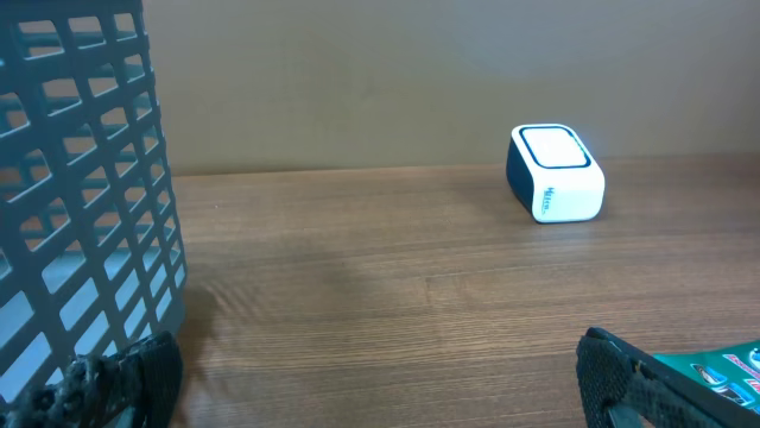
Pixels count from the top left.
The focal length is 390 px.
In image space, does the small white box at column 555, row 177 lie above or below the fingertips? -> The small white box at column 555, row 177 appears above the fingertips in the picture.
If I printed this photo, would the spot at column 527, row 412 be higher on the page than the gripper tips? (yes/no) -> No.
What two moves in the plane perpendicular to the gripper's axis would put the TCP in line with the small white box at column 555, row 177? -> Go 0.201 metres right and 0.086 metres down.
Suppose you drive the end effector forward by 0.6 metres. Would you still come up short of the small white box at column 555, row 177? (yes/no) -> No.
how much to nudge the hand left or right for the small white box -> From here, 0.201 metres right.
